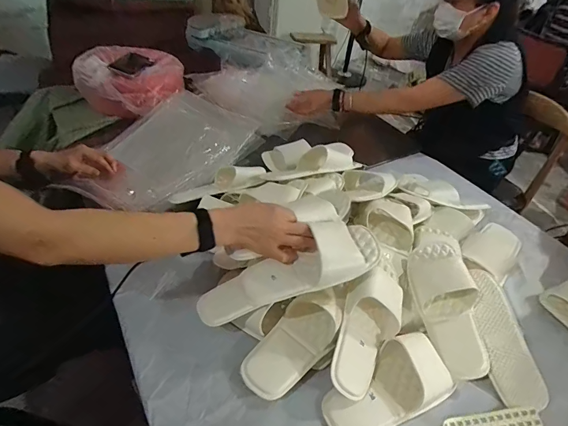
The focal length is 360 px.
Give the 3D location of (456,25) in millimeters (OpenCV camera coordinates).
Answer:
(511, -553, 1050)

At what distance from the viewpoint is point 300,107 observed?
1143 mm

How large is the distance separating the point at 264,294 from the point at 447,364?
32.5 centimetres

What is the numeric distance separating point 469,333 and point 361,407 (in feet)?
0.733

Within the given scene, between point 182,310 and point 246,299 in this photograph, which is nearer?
point 246,299

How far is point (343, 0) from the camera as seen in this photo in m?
1.161

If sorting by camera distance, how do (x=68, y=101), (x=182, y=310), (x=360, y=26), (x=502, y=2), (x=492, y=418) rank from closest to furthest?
(x=492, y=418) → (x=182, y=310) → (x=502, y=2) → (x=68, y=101) → (x=360, y=26)

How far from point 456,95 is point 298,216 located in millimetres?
772

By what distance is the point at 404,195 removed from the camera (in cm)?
87.0

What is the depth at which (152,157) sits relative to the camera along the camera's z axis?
101.7cm

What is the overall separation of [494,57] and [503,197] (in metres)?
0.663

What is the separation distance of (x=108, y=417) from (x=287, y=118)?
109.5cm

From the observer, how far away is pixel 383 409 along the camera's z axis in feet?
1.753

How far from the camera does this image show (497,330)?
0.602 meters

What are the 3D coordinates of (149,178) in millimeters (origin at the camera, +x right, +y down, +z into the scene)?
(-364, -94, 960)

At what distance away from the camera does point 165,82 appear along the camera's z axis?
1.088 metres

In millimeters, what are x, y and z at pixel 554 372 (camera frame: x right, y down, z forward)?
(473, 278, 622)

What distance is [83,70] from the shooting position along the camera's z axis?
104.6 cm

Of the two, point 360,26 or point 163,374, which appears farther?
point 360,26

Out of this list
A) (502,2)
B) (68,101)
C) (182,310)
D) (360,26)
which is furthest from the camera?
(360,26)

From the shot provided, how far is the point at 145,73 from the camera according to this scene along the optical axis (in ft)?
3.560

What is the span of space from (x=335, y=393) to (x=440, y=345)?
0.666ft

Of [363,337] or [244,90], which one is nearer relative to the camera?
[363,337]
